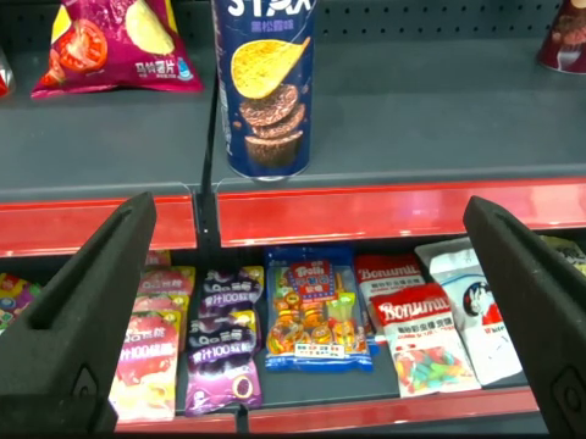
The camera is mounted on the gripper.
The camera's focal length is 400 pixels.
What is the depth value of the surface at (409, 312), in cm? Answer in a sentence. -> The depth is 64.4 centimeters.
Does the surface at (320, 300) fall at a range of less than 150 centimeters from the camera? Answer yes or no. -> yes
Work out how far the surface at (320, 300) is from the surface at (546, 217). Answer in cm. Tell me briefly. -> Roughly 40.1 centimeters in a straight line.
What depth does the camera see the surface at (546, 217) at, in cm? Tell me briefly. -> About 31.4 centimeters.
camera to the surface at (75, 371) distance pls
Answer in cm. Tell me briefly. -> Somewhere near 7.4 centimeters.
